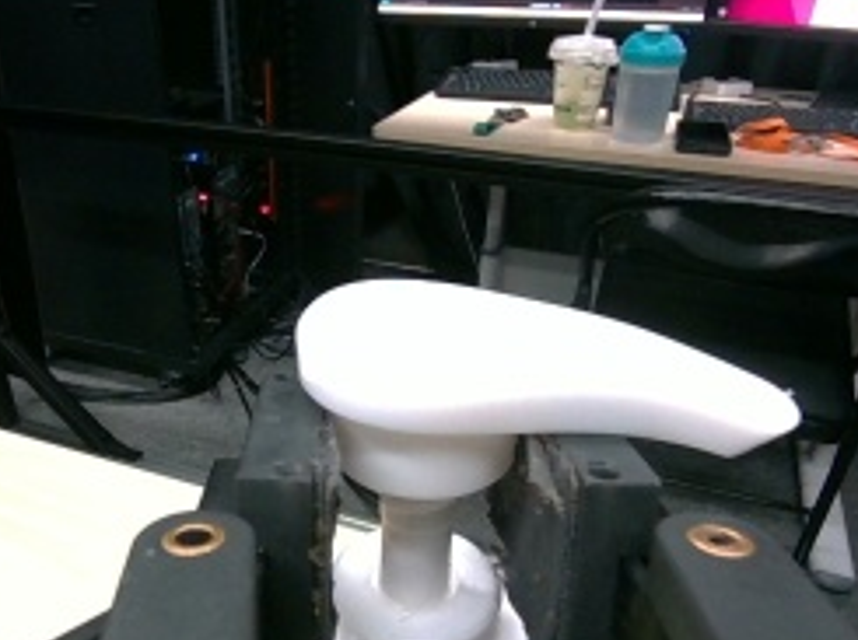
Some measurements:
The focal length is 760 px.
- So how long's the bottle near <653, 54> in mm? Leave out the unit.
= 156
